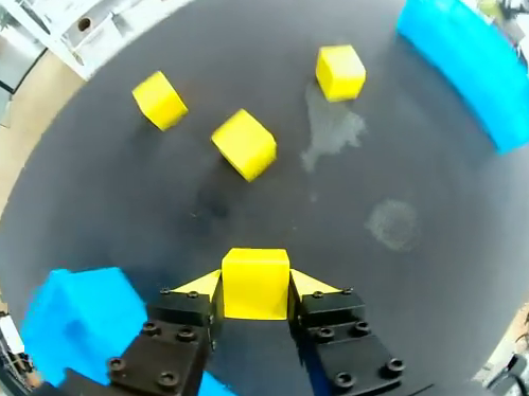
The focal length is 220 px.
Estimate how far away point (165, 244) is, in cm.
16.6
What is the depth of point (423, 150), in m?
0.16
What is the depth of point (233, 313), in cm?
11.1
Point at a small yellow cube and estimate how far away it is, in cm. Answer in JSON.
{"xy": [243, 141], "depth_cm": 14.4}
